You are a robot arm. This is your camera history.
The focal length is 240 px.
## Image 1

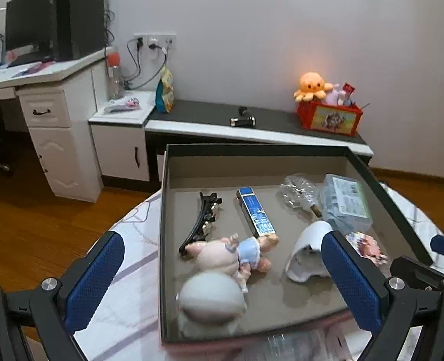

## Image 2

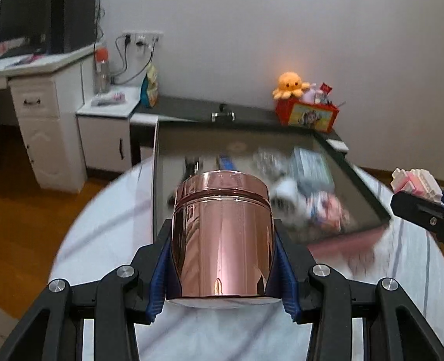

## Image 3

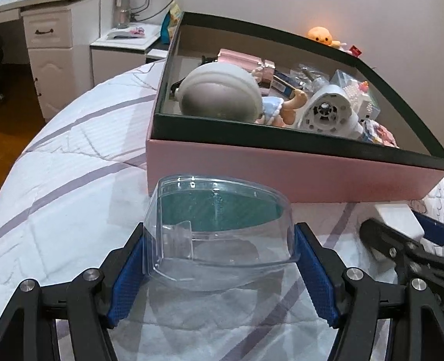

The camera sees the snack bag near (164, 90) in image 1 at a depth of 43.9 inches.
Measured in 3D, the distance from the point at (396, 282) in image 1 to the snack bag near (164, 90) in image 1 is 47.6 inches.
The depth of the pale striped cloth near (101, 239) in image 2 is 9.2 inches.
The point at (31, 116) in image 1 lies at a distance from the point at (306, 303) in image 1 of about 47.8 inches.
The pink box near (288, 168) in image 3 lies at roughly 5.1 inches from the camera.
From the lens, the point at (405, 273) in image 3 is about 3.6 inches away.
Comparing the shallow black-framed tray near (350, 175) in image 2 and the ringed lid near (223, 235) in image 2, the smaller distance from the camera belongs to the ringed lid.
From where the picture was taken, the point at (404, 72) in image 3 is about 44.7 inches away.
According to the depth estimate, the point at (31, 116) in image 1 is 32.3 inches from the camera.
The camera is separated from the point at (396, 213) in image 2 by 5.2 inches.
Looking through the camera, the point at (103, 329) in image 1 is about 6.5 inches away.
